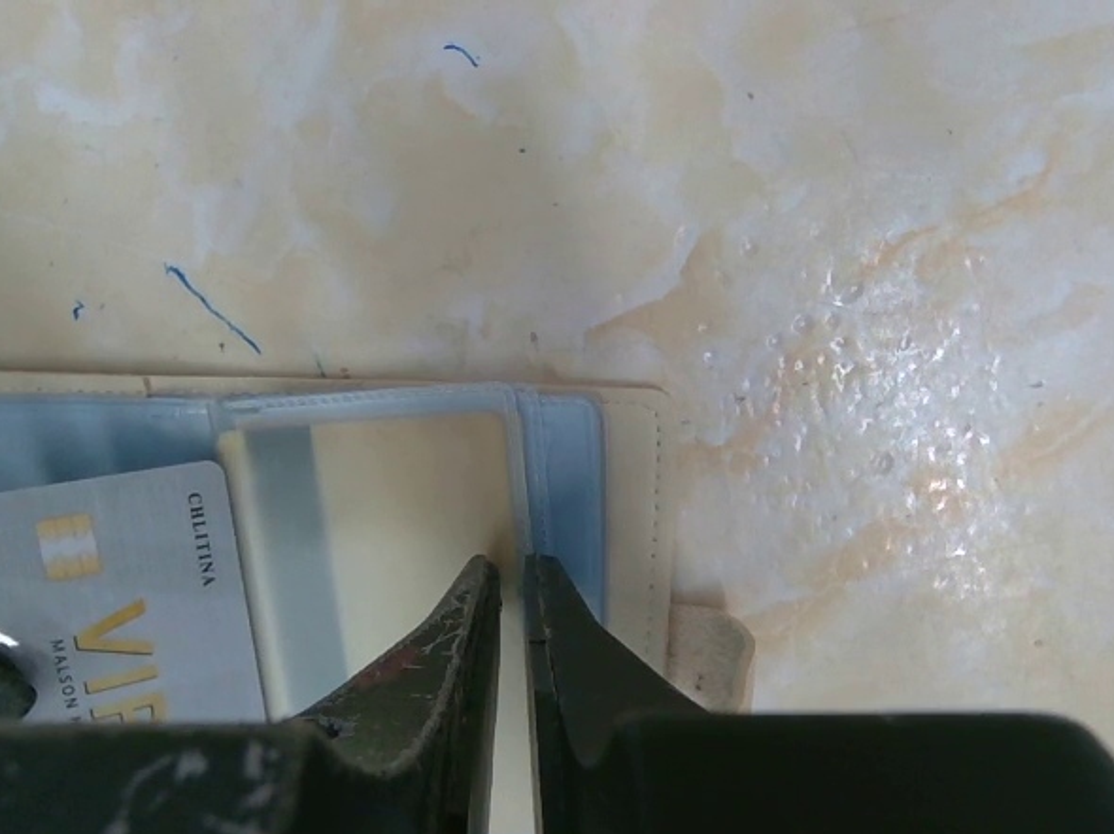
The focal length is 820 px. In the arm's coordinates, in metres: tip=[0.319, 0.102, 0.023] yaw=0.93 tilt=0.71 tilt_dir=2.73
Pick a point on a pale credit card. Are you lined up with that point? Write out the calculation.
Pale credit card: pixel (67, 595)
Spot straight below the gripper: (525, 556)
Gap right in the image ≈ -0.077 m
Gap up in the image ≈ -0.004 m
Image right, in the arm's axes = (cos(yaw), sin(yaw)) = (cos(0.93), sin(0.93)) = (0.598, 0.802)
Image up, in the arm's axes = (-sin(yaw), cos(yaw)) = (-0.802, 0.598)
Move = gap right × image right + gap up × image up = -0.077 × (0.598, 0.802) + (-0.004) × (-0.802, 0.598) = (-0.043, -0.064) m
Target = tip + move = (0.319, 0.102) + (-0.043, -0.064) = (0.276, 0.038) m
Length of the move = √((-0.043)² + (-0.064)²) = 0.077 m
Lined up (within 0.02 m)? 0.077 ≥ 0.02, so no
